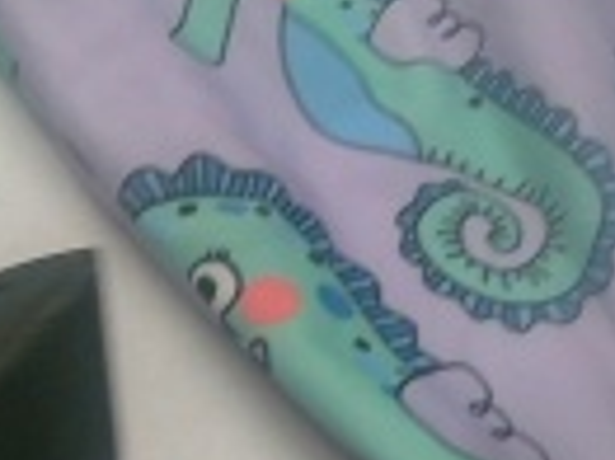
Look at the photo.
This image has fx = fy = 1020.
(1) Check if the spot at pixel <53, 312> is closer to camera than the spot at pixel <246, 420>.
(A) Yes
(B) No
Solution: A
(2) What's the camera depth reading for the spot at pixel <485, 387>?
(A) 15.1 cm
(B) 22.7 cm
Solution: A
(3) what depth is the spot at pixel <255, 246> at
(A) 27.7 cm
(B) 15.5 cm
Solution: B
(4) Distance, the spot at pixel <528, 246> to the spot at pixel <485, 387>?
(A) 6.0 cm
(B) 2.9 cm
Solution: B
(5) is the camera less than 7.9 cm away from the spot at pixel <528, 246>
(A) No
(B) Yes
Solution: A
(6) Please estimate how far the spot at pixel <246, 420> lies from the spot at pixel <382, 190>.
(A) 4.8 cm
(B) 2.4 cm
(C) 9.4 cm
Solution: A
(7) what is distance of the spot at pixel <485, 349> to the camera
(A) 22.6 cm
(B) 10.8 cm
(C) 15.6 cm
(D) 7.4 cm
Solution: C
